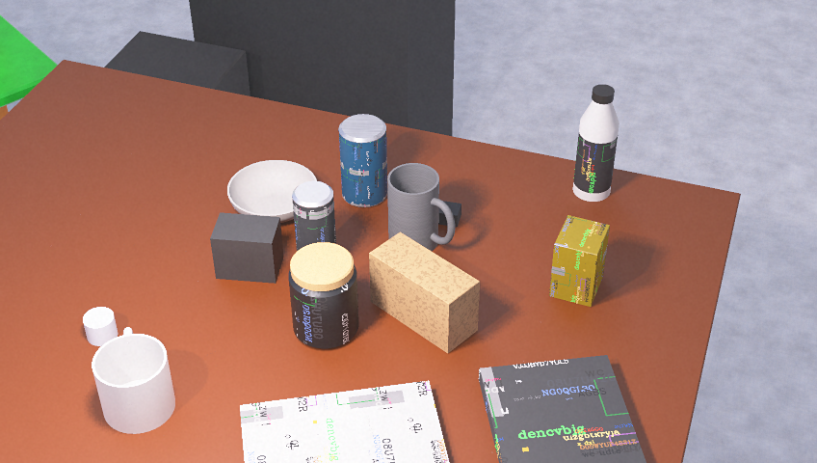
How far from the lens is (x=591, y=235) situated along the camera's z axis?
5.060 ft

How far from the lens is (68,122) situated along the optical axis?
189.3 cm

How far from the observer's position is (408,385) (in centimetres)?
144.6

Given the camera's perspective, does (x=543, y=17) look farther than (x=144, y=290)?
Yes

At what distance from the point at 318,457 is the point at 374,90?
139.9 centimetres

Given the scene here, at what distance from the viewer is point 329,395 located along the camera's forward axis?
56.43 inches

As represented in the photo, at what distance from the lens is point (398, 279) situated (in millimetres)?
1507

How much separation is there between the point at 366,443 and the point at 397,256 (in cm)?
25.6

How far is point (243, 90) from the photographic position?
8.546ft

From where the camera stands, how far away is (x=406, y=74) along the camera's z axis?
258.9 centimetres

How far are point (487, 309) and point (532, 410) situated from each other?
0.20 m

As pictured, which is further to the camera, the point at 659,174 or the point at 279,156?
the point at 659,174

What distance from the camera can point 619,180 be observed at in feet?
5.83

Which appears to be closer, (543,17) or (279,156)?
(279,156)

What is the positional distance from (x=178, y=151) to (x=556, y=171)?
1.871 ft

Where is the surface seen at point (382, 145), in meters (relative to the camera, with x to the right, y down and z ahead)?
(-0.037, -0.119, 1.672)

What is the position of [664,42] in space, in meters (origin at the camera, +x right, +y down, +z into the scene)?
(0.758, -0.558, 3.584)
